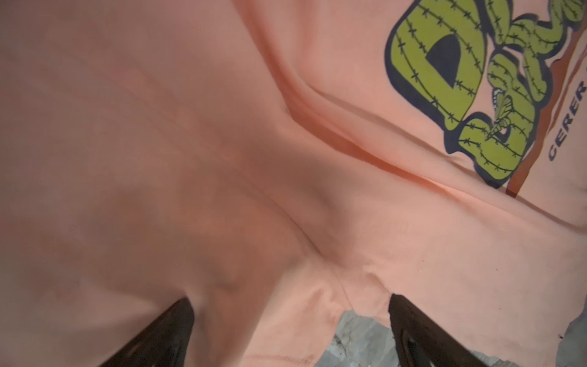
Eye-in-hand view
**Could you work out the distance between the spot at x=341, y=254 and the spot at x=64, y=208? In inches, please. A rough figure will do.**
5 in

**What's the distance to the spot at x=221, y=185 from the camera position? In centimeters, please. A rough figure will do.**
About 9 cm from the camera.

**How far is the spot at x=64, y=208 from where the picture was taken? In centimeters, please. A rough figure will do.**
The spot at x=64, y=208 sits about 7 cm away.

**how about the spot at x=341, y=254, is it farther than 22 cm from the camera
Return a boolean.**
false

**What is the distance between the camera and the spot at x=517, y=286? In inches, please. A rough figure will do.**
That's 8 in.

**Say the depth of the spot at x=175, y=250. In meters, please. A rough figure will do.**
Depth: 0.09 m.

